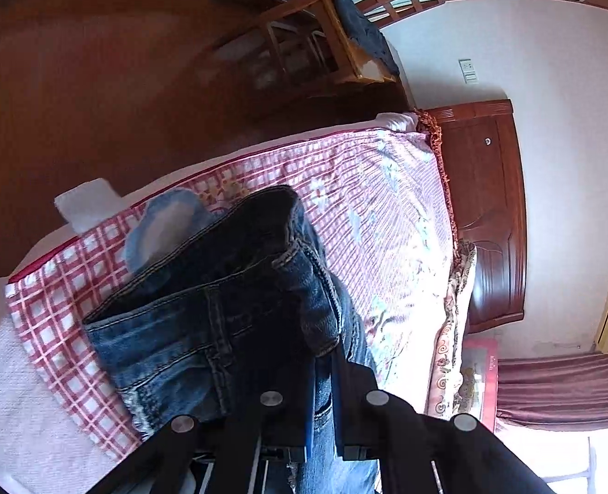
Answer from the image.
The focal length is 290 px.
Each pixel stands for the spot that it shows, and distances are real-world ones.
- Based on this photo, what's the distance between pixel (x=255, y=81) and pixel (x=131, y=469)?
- 128.6 centimeters
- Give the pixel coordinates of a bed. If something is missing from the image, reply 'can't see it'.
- (x=388, y=222)
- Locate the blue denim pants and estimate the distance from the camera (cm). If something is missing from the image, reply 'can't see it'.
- (x=227, y=315), 17.8 centimeters
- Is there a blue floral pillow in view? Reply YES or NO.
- NO
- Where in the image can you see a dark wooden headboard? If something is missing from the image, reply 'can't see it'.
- (x=490, y=222)
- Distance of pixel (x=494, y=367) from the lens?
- 159.2 centimeters
